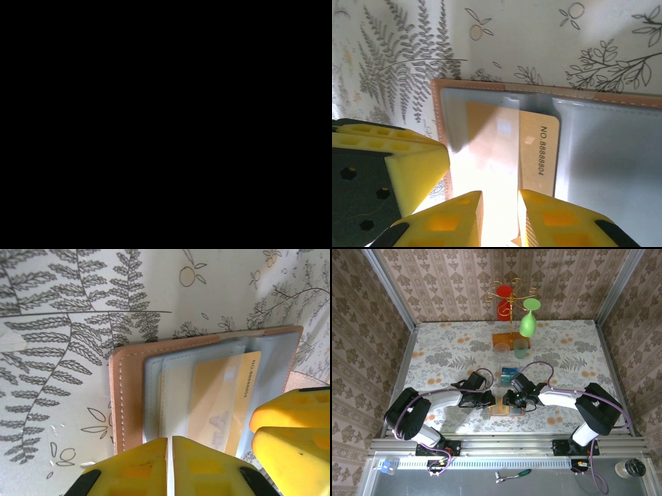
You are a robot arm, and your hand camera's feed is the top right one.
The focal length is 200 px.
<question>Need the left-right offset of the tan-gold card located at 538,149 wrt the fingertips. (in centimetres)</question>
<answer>Approximately 1.9 centimetres to the right.</answer>
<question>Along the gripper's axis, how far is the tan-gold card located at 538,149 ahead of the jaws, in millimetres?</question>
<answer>15 millimetres forward.</answer>
